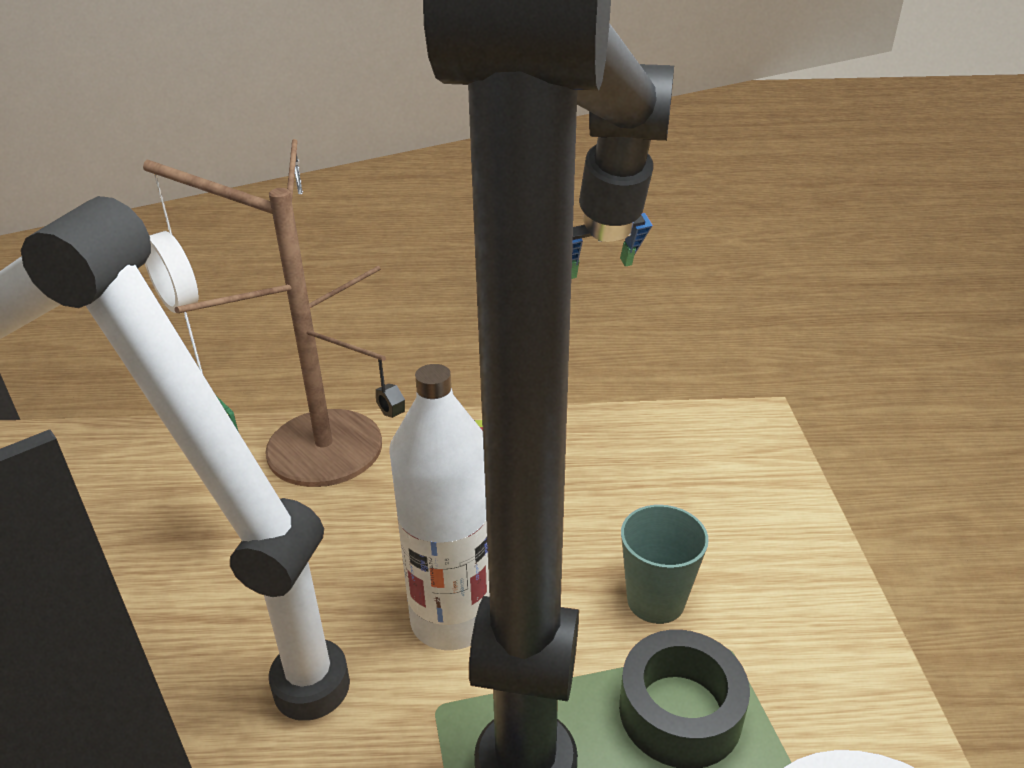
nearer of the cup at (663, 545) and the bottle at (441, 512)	bottle
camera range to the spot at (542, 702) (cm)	65.6
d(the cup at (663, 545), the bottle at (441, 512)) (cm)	28.1
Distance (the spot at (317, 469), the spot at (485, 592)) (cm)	33.0
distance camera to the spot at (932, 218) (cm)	327.1
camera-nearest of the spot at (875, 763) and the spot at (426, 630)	spot at (875, 763)
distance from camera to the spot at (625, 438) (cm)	114.0
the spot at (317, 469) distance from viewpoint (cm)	107.4
